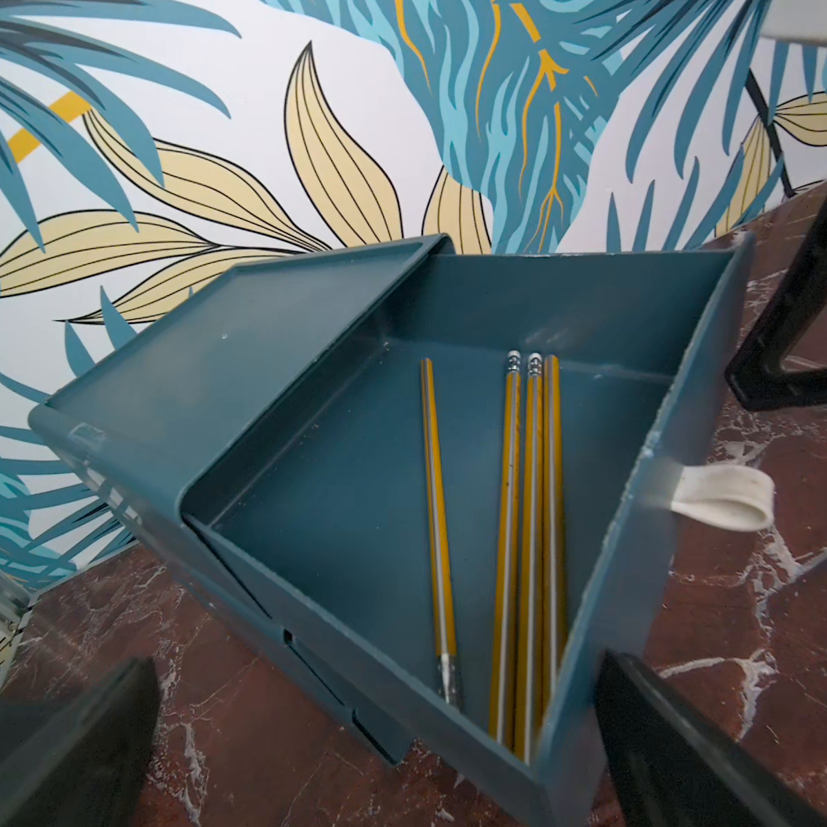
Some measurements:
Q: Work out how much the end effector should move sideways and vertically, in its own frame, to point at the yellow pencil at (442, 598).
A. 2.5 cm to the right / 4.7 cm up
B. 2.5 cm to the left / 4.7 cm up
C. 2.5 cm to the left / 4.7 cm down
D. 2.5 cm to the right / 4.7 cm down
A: D. 2.5 cm to the right / 4.7 cm down
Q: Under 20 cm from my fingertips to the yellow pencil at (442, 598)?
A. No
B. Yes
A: B. Yes
